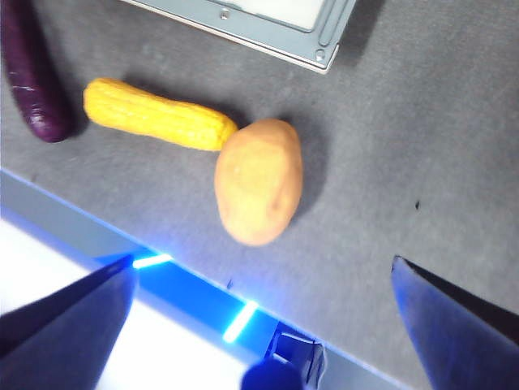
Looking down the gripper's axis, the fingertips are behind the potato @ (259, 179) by 112 mm.
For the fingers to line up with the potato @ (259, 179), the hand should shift 4 mm to the left.
